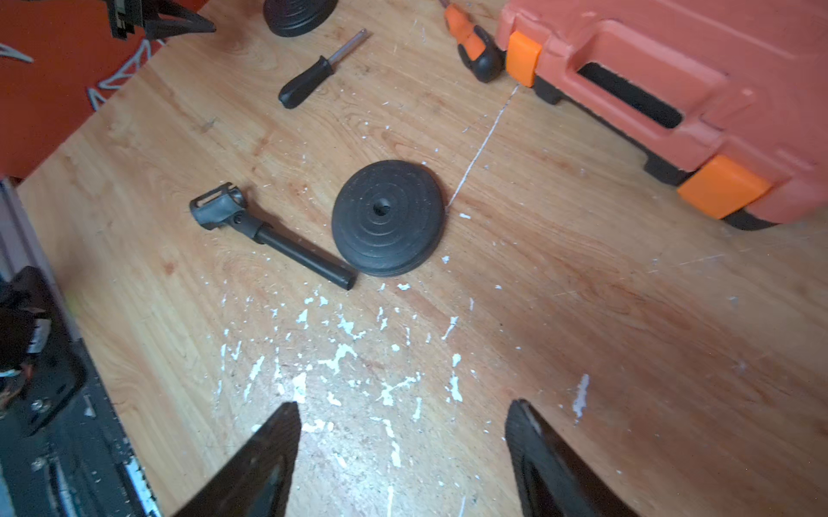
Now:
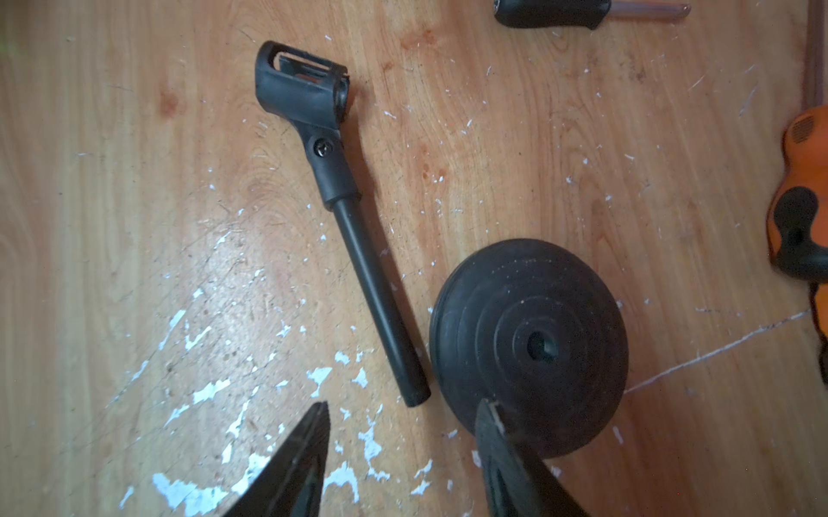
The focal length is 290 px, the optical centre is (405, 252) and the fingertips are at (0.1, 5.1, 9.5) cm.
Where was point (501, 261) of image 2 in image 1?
[344, 192]
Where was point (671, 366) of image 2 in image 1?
[469, 165]
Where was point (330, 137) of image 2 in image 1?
[239, 212]
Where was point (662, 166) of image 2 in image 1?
[403, 93]
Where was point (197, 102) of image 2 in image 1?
[181, 256]
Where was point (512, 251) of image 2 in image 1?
[347, 184]
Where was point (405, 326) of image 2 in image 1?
[328, 260]
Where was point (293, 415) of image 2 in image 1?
[302, 344]
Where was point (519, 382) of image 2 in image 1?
[384, 229]
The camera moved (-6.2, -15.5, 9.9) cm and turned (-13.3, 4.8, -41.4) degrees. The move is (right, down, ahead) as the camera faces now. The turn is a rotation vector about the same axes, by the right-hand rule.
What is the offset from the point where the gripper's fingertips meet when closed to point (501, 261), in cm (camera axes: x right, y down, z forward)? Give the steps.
Match in image 1: (344, 192)
Lens distortion: small
Corrected for the turn = (344, 192) rotated by (13.3, -4.8, 41.4) degrees = (400, 83)
Parallax in y = 83 - 261 = -178 px
Pixels from centre = 83 - 252 = -169 px
Depth = (focal length × move down - pixels from centre × move ahead) / parallax = (290 × (-15.5) - (-169) × 9.9) / (-178) = (-4495 - (-1673.1)) / (-178) = -2821.9 / (-178) = 15.9 cm
Right of the camera = (x - centre x) × depth / focal length = (501 - 405) × 15.9 / 290 = 5.3 cm
Down from the camera = (y - centre y) × depth / focal length = (261 - 252) × 15.9 / 290 = 0.5 cm
From the fingertips = (right, down, depth) - fingertips = (5.3, 0.5, 15.9) - (0.1, 5.1, 9.5) = (5.2, -4.6, 6.4) cm
Would closing now pinch that exact spot? no
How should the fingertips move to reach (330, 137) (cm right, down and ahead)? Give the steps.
Match in image 1: (239, 212)
Lens distortion: small
Corrected for the turn = (239, 212) rotated by (13.3, -4.8, 41.4) degrees = (292, 12)
Parallax in y = 12 - 137 = -125 px
Pixels from centre = 12 - 252 = -240 px
Depth = (focal length × move down - pixels from centre × move ahead) / parallax = (290 × (-15.5) - (-240) × 9.9) / (-125) = (-4495 - (-2376)) / (-125) = -2119 / (-125) = 17.0 cm
Right of the camera ≈ -4.3 cm
Down from the camera ≈ -6.3 cm
From the fingertips = (right, down, depth) - fingertips = (-4.3, -6.3, 17.0) - (0.1, 5.1, 9.5) = (-4.4, -11.4, 7.5) cm
Would closing now pinch that exact spot? no
